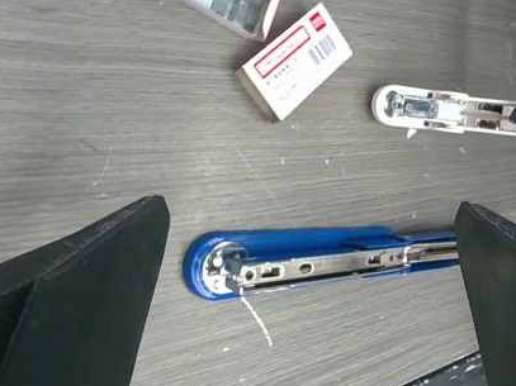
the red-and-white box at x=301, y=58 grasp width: 3.7 cm.
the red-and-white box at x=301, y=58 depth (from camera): 28.8 cm.
